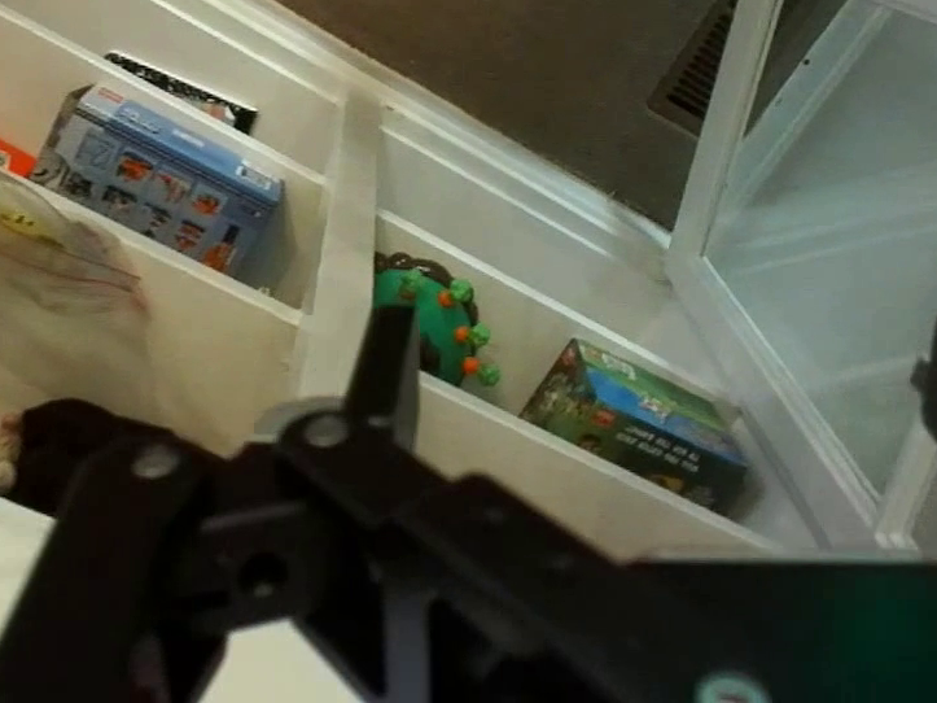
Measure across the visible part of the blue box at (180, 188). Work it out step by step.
True size: about 20.8 cm
Edge pixels: (52, 124), (269, 233)
Size in pixels = sqrt((269 - 52)^2 + (233 - 124)^2) = 243 px
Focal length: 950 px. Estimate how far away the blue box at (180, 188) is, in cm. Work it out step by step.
Distance = focal length * true size / size in pixels = 950 * 20.8 / 243 = 81.3 cm
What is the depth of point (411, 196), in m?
1.280
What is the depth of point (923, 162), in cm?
109.0
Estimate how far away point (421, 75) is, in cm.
132.2
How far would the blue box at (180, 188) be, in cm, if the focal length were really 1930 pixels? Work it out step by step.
Distance = focal length * true size / size in pixels = 1930 * 20.8 / 243 = 165.2 cm
